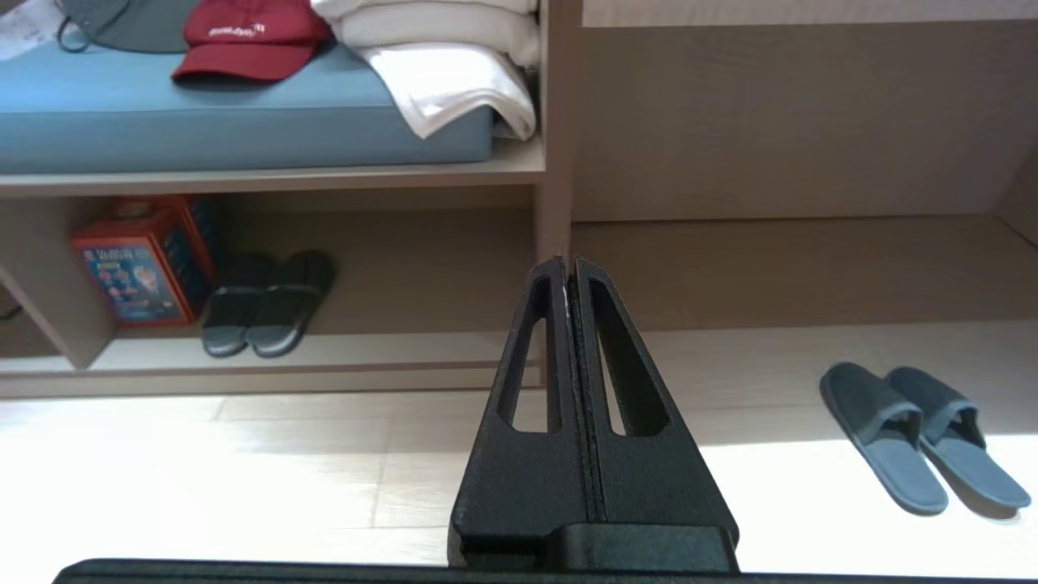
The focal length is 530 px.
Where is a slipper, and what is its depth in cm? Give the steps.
Pixel: (877, 416)
Edge pixels: (863, 456), (922, 413)
Size in the image = sqrt((922 - 863)^2 + (456 - 413)^2) = 73 px
Actual size: about 11.1 cm
Distance = focal length * actual size / size in the image = 530 * 11.1 / 73 = 80.6 cm
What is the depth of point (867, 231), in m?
1.288
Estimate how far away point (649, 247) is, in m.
1.254
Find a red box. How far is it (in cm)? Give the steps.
Pixel: (135, 246)
Edge pixels: (116, 216), (176, 324)
Size in the image = sqrt((176 - 116)^2 + (324 - 216)^2) = 124 px
Actual size: about 20.7 cm
Distance = focal length * actual size / size in the image = 530 * 20.7 / 124 = 88.5 cm
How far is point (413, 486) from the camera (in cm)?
81.1
